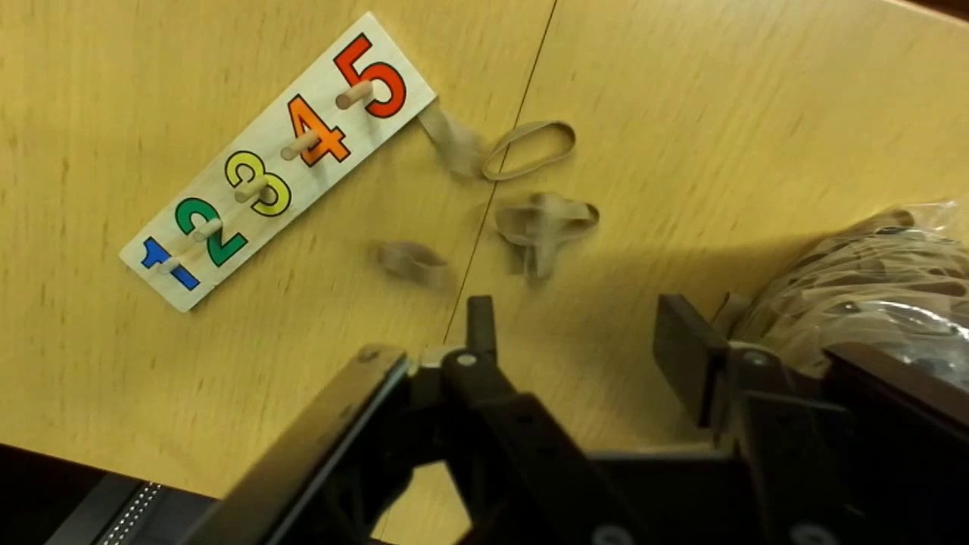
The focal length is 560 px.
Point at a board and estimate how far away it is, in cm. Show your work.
Location: (394, 54)
Edges: (242, 132), (311, 205)
Apparent size = √((311 - 242)² + (205 - 132)²) = 100 px
Real size ≈ 5.4 cm
Distance = focal length × real size / apparent size = 560 × 5.4 / 100 = 30.2 cm
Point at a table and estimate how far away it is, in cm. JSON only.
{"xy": [643, 68], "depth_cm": 29.1}
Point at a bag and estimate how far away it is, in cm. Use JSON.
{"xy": [900, 279], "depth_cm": 24.4}
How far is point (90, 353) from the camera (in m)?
0.39
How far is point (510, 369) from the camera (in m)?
0.37
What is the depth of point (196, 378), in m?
0.39
